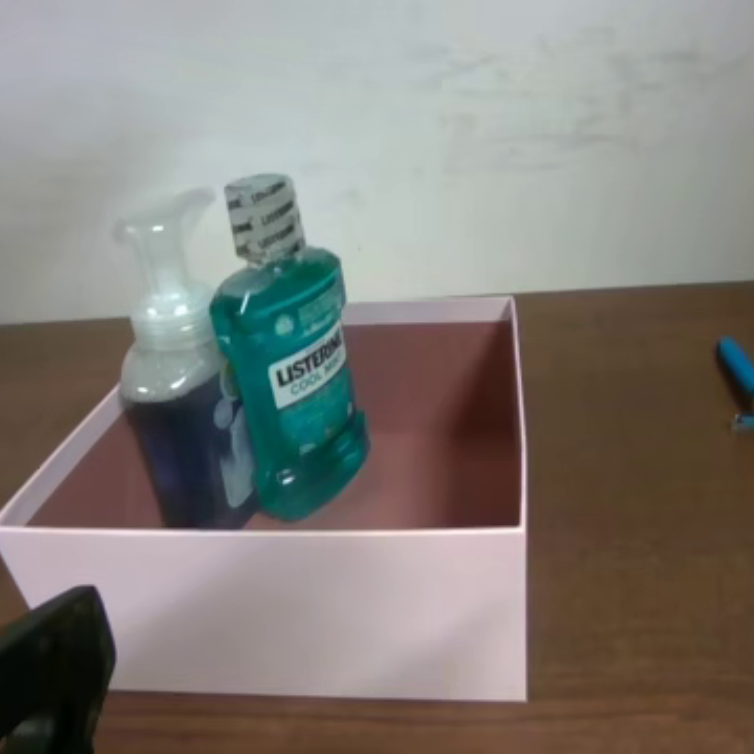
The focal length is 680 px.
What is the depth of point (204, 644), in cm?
25.8
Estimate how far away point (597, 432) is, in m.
0.424
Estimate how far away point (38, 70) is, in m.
0.538
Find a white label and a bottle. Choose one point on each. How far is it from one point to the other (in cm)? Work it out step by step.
White label: at (300, 373), depth ≈ 33.4 cm
Bottle: at (277, 304), depth ≈ 31.3 cm
Gap across the image ≈ 3.2 cm
Depth gap = 33.4 − 31.3 = 2.1 cm
Total distance = √(gap across the image² + depth gap²) = √(3.2² + 2.1²) = 3.8 cm
